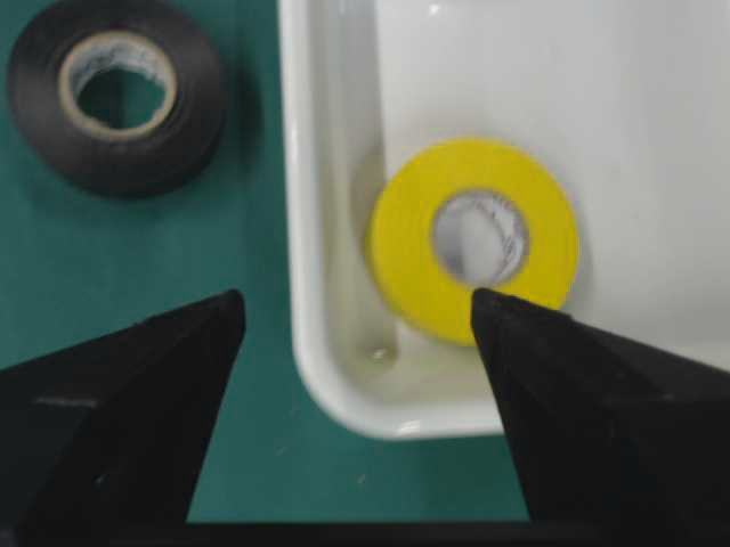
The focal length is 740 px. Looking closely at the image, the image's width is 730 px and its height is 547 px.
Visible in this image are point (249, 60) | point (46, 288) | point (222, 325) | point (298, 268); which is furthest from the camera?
point (249, 60)

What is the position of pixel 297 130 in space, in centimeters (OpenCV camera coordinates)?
(-1.9, -4.8, 23.0)

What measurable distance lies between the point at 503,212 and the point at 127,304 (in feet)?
0.447

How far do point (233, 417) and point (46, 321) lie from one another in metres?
0.070

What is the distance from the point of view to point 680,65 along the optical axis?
30.9 centimetres

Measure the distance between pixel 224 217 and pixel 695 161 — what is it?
0.629ft

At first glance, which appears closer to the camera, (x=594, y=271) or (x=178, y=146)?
(x=178, y=146)

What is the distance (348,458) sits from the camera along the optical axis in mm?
258

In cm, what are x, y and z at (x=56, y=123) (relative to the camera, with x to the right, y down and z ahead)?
(-9.8, -5.2, 23.9)

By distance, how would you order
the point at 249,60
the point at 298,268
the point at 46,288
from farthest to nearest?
the point at 249,60
the point at 46,288
the point at 298,268

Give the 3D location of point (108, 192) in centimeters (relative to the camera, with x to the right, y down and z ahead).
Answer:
(-8.3, -3.0, 24.4)

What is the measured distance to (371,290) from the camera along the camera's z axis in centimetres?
26.8

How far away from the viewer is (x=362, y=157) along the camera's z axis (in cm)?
27.6

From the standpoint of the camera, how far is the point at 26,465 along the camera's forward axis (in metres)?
0.073

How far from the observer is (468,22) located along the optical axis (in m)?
0.293

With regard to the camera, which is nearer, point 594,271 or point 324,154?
point 324,154

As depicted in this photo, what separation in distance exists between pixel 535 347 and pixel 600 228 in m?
0.191

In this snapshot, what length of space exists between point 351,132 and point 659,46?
0.456 ft

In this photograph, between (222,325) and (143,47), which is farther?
(143,47)

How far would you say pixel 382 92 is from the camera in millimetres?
282

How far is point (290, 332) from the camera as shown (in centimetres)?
26.1

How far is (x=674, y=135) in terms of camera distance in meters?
0.303
